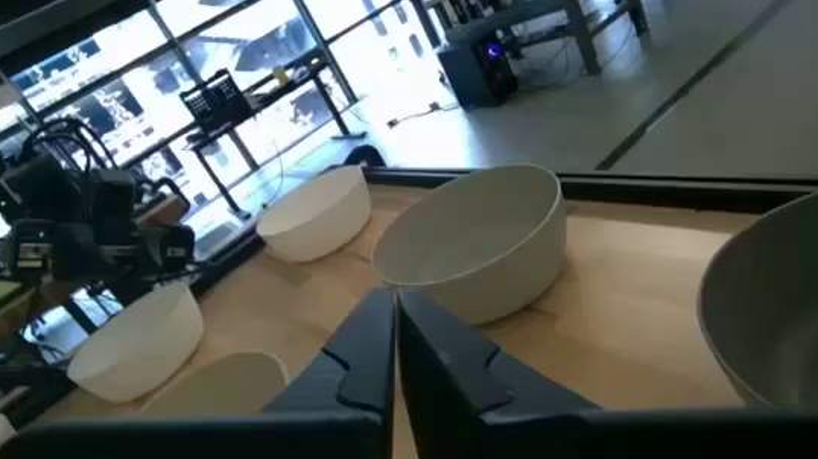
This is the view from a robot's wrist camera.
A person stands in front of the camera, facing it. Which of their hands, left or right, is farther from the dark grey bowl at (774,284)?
Right.
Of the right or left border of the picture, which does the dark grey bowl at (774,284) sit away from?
Left.
